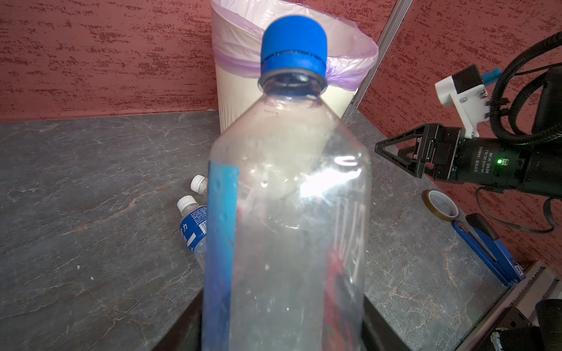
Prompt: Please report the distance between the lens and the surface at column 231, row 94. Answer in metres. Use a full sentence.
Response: The surface at column 231, row 94 lies at roughly 0.295 metres from the camera.

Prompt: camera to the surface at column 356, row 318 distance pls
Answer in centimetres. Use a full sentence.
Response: The estimated depth of the surface at column 356, row 318 from the camera is 6.8 centimetres.

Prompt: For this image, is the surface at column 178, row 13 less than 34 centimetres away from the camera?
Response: No.

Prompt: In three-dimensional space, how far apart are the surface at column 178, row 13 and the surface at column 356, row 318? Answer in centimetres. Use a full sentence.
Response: The surface at column 178, row 13 and the surface at column 356, row 318 sit about 59.7 centimetres from each other.

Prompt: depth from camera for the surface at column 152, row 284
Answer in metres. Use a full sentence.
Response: The camera is separated from the surface at column 152, row 284 by 0.306 metres.

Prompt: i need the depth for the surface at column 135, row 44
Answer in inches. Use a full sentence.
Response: From where the picture was taken, the surface at column 135, row 44 is about 17.8 inches away.

